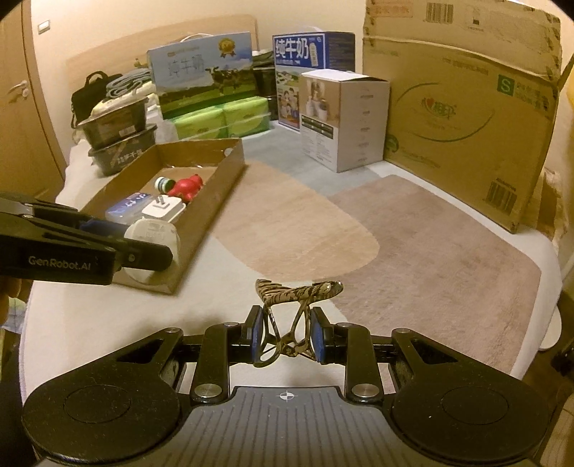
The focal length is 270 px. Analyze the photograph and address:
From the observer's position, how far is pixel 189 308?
0.289 meters

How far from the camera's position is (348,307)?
0.927ft

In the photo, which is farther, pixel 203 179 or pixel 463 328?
pixel 203 179

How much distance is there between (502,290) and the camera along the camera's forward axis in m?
0.272

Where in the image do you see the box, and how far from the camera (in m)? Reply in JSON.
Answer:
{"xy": [212, 201], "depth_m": 0.398}

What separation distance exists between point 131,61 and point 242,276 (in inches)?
65.44

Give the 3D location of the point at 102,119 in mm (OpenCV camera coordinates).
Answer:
(-457, -316, 491)

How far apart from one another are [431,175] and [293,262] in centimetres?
33.9

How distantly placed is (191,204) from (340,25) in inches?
52.87

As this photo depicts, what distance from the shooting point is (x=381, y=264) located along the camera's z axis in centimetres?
32.5

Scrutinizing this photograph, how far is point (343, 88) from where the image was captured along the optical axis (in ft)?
1.275

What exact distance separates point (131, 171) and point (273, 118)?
18.67 inches

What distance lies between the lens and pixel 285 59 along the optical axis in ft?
1.874

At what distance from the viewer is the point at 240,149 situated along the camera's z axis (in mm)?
498

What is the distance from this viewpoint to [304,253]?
0.345m

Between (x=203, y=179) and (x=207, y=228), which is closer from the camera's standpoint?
(x=207, y=228)

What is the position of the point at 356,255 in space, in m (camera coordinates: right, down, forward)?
(0.089, 0.011, 0.338)
